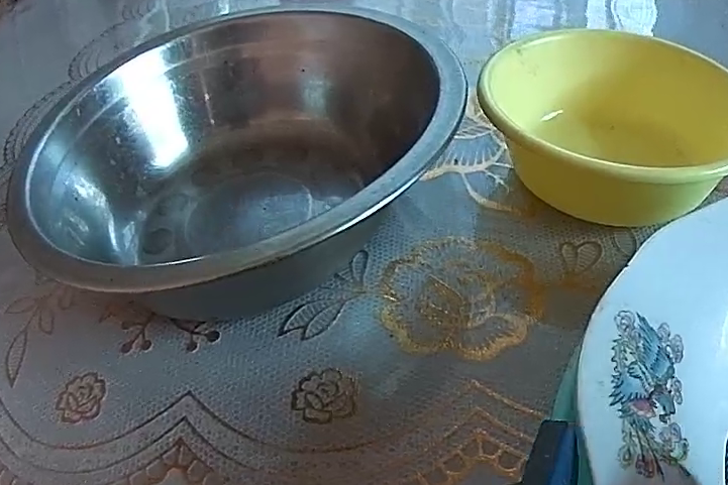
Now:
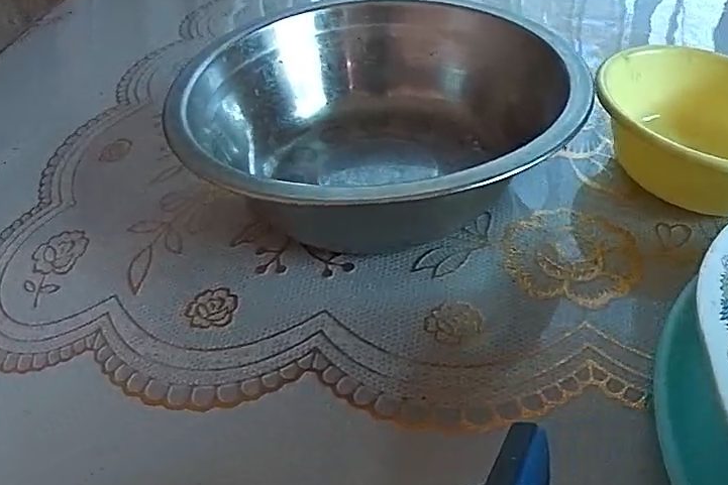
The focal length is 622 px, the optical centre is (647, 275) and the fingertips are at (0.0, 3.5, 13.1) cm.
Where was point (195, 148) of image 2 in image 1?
[37, 234]
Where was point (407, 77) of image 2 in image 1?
[271, 100]
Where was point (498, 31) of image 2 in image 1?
[361, 36]
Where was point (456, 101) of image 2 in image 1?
[325, 121]
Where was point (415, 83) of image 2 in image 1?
[281, 105]
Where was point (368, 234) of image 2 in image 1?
[216, 304]
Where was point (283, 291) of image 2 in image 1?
[148, 372]
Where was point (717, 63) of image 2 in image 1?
[627, 43]
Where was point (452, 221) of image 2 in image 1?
[323, 268]
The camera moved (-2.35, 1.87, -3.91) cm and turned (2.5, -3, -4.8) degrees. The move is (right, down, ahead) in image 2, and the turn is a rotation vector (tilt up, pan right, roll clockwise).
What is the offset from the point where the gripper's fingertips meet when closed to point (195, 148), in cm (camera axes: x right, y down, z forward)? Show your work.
In image 1: (37, 234)
Lens distortion: too large to triangulate
Depth by eye ≈ 16.2 cm
Right of the camera ≈ -14.9 cm
Down from the camera ≈ -4.2 cm
From the fingertips = (right, down, depth) − fingertips = (-14.9, -4.2, 16.2) − (0.0, 3.5, 13.1) = (-14.9, -7.7, 3.1) cm
Would closing now pinch that exact spot? no
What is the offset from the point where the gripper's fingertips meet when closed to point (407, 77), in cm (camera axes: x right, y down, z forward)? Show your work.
In image 1: (271, 100)
Lens distortion: too large to triangulate
Depth by eye ≈ 27.7 cm
Right of the camera ≈ -11.8 cm
Down from the camera ≈ -9.8 cm
From the fingertips = (right, down, depth) − fingertips = (-11.8, -9.8, 27.7) − (0.0, 3.5, 13.1) = (-11.8, -13.3, 14.6) cm
Would closing now pinch that exact spot? no
